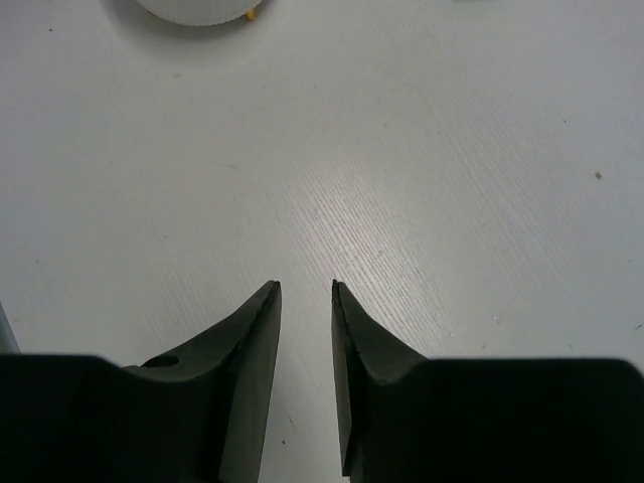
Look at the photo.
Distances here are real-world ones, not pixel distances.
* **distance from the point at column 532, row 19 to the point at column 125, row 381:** 45 cm
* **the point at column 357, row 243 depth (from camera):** 32 cm
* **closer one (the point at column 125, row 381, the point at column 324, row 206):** the point at column 125, row 381
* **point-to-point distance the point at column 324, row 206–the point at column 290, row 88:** 11 cm
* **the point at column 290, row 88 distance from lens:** 34 cm
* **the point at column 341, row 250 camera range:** 32 cm
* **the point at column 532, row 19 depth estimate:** 36 cm
